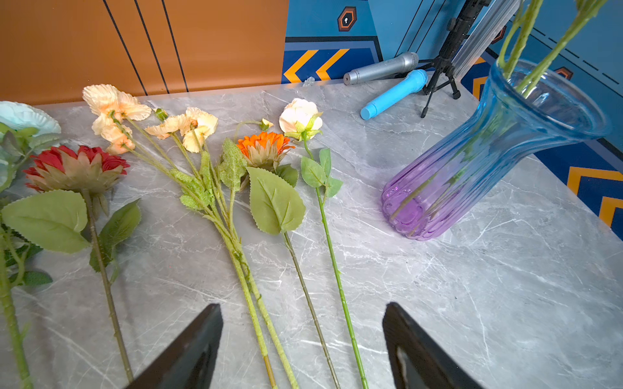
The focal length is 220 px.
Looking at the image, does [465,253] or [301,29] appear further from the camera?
[301,29]

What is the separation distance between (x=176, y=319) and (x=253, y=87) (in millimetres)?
414

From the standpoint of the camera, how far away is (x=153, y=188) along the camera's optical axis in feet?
1.023

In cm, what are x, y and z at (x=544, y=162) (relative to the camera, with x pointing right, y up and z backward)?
(63.0, 6.9, -57.2)

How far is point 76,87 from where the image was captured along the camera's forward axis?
0.368 meters

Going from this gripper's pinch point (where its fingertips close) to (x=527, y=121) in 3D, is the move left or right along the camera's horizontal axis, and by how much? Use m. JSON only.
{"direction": "right", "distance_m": 0.181}

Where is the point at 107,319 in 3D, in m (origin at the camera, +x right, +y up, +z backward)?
(-0.210, -0.128, -0.232)

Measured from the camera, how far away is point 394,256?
12.88 inches

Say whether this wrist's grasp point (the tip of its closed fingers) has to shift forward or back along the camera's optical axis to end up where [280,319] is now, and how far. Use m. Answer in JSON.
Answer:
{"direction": "forward", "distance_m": 0.165}

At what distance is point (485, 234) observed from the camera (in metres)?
0.379

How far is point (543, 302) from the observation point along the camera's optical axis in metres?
0.334

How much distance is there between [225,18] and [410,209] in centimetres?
42.4

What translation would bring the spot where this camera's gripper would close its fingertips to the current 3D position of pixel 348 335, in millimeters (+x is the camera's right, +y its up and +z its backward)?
(52, -114, -170)

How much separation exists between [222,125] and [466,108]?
2.023 ft

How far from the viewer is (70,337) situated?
0.219 metres

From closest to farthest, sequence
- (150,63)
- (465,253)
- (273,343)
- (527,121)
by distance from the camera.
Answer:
(527,121) < (273,343) < (465,253) < (150,63)

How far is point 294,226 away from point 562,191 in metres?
0.613

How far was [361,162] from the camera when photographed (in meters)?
0.413

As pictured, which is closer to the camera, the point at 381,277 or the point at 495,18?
the point at 381,277

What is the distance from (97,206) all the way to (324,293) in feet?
1.030

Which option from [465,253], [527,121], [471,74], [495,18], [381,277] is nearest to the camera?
[527,121]

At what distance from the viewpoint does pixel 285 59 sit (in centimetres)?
47.8

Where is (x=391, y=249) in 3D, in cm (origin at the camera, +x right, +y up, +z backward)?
(13.2, -8.4, -33.3)

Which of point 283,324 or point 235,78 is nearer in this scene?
point 283,324

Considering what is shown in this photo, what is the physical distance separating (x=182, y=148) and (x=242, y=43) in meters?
0.231

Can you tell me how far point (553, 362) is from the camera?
0.293 m

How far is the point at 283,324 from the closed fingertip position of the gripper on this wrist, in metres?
0.192
